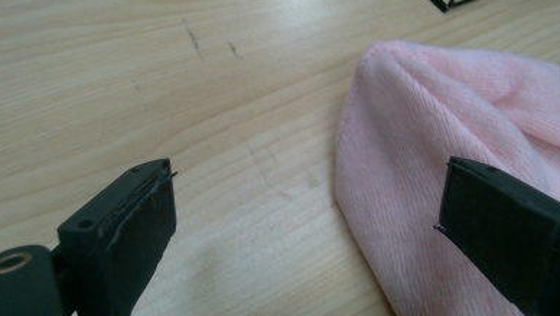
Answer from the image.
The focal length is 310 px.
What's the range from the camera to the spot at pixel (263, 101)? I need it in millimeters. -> I'd estimate 184 mm.
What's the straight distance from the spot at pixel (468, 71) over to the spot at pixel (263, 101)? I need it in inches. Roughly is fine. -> Looks like 4 in.
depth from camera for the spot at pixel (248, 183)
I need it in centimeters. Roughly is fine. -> Depth: 16 cm.
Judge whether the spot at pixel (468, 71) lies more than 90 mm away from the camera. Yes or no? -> yes
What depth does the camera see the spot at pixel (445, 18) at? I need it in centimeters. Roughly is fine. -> That's 23 cm.
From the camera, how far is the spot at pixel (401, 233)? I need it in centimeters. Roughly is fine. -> I'd estimate 15 cm.
